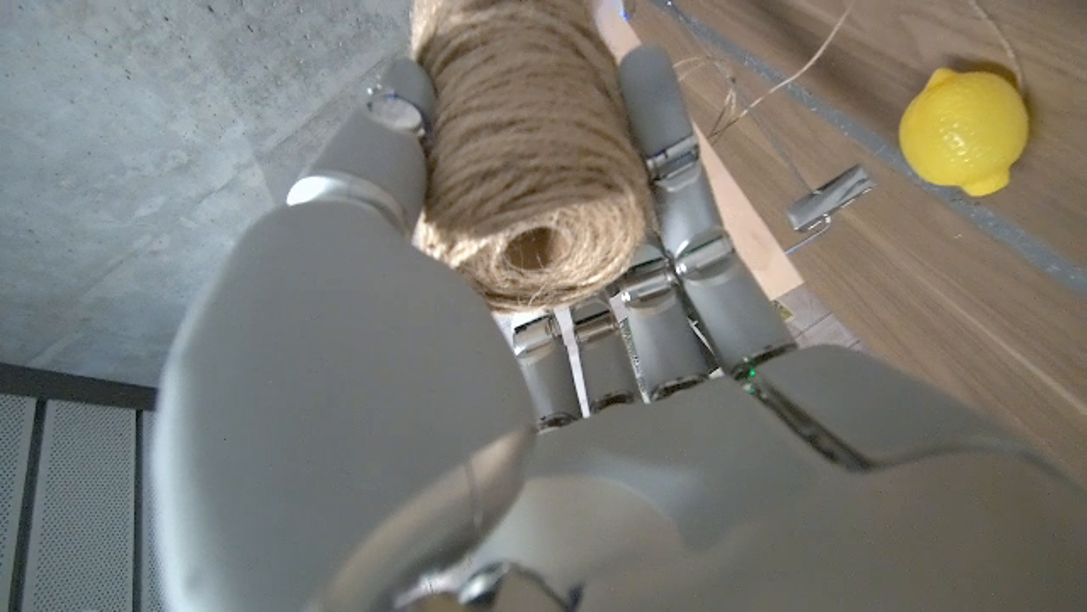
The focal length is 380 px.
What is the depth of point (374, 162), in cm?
7.8
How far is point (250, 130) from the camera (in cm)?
83.1
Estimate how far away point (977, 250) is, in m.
0.34
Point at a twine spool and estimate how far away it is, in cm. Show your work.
Position in the image: (537, 213)
Opposite edges: (429, 156), (636, 152)
Span in the image = √((636 - 429)² + (156 - 152)²) = 207 px
Real span ≈ 5.1 cm
Depth = focal length × real span / span in the image = 380 × 5.1 / 207 = 9.4 cm
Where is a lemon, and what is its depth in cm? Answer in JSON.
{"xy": [963, 118], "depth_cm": 26.5}
